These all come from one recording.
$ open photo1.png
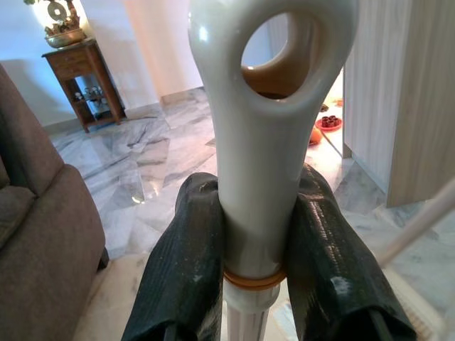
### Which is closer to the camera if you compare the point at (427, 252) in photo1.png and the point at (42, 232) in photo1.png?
the point at (42, 232) in photo1.png

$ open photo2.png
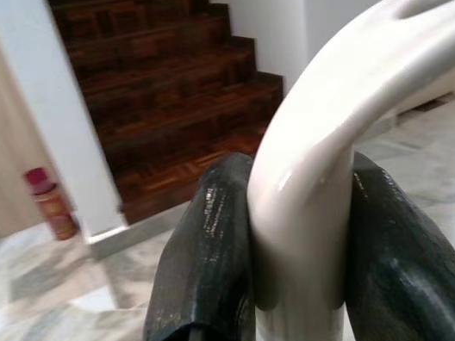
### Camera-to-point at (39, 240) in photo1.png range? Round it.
~0.78 metres

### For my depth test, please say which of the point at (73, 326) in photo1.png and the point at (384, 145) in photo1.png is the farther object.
the point at (384, 145) in photo1.png

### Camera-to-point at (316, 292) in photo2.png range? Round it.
~0.07 metres

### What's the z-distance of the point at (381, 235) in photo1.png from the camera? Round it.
~1.02 metres

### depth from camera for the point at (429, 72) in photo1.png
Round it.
~0.83 metres

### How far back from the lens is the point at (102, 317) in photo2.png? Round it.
~1.05 metres

